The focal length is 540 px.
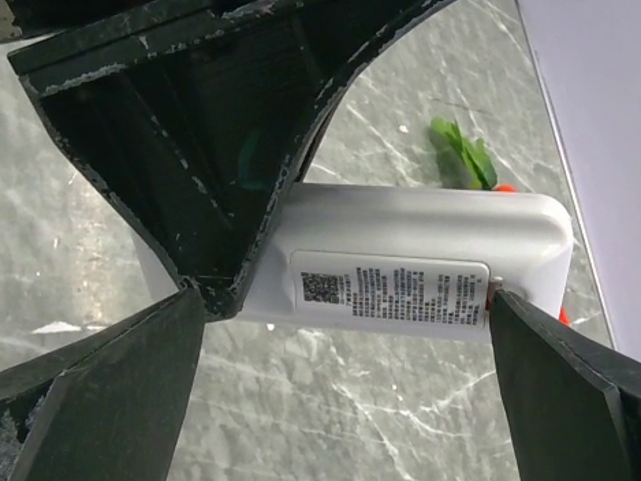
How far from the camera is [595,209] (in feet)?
2.24

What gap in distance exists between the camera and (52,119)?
0.405 ft

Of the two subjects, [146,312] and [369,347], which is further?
[369,347]

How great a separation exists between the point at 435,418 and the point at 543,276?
35.3 cm

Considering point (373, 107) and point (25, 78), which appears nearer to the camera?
point (25, 78)

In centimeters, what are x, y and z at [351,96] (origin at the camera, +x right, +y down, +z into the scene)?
(3.1, -14.0, 52.1)

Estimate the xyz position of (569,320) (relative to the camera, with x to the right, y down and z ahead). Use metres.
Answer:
(0.289, 0.093, 0.602)

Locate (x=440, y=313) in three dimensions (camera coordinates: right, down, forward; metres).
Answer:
(0.034, 0.021, 0.150)

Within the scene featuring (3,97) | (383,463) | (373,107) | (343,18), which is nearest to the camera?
(343,18)

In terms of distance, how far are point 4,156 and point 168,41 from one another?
0.946 ft

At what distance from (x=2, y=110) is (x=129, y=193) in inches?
10.65

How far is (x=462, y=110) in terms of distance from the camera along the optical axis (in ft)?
2.00

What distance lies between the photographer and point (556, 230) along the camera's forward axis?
0.446 feet

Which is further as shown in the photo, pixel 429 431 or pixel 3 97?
pixel 429 431

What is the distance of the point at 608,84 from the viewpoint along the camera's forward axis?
66.8cm

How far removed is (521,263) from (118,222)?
29.9cm

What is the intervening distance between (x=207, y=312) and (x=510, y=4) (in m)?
0.75

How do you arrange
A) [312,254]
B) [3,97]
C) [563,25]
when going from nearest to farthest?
[312,254] → [3,97] → [563,25]

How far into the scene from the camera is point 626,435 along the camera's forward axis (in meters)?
0.07

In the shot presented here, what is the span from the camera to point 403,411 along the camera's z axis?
1.449ft

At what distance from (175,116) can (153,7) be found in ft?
0.09

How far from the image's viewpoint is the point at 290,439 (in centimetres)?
38.5

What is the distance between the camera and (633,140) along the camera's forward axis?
2.101ft
